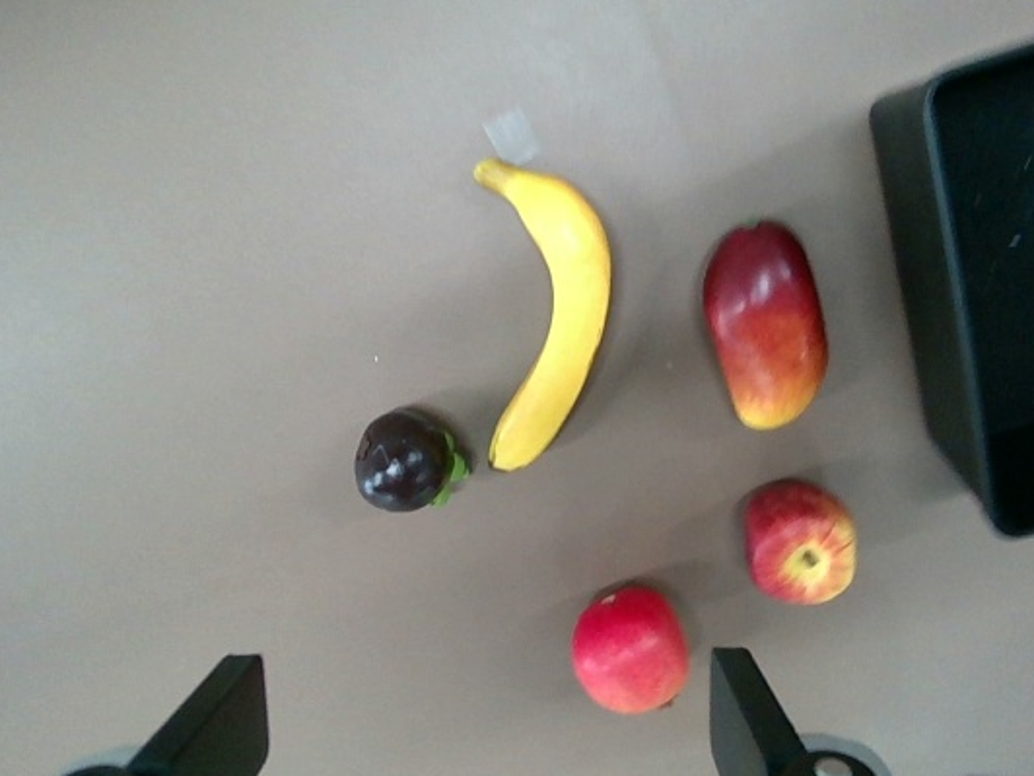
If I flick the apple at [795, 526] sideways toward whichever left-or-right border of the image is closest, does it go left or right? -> Right
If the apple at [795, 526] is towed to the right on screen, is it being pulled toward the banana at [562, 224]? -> No
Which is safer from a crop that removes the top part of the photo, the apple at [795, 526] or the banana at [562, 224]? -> The apple
